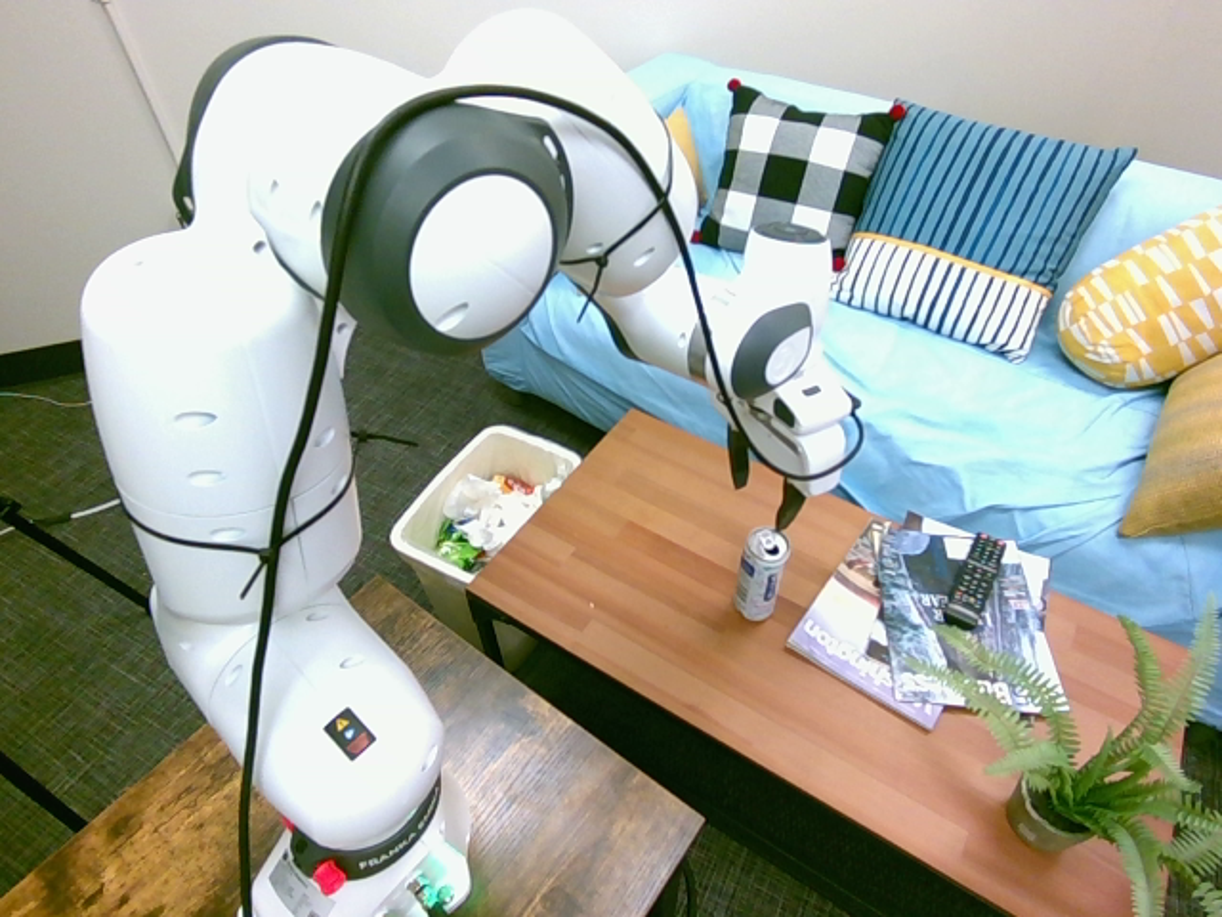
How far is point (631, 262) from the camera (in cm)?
46.6
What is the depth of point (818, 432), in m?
0.746
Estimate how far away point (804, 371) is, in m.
0.747
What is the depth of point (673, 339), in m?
0.679
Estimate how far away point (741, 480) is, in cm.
93.3
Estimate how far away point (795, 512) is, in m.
0.860
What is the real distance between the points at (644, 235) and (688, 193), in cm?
4.4
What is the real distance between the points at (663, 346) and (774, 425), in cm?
18.1
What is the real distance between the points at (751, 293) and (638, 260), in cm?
21.7
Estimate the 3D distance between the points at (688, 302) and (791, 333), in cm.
9.4
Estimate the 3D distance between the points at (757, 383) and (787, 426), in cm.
11.5
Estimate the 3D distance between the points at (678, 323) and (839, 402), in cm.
18.7
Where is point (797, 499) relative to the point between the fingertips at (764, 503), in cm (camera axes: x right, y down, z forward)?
2.1, -0.9, -7.4
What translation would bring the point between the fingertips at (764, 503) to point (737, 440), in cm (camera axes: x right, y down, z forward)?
-3.5, -7.5, -1.5
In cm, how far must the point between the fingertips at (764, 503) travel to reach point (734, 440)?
8.5
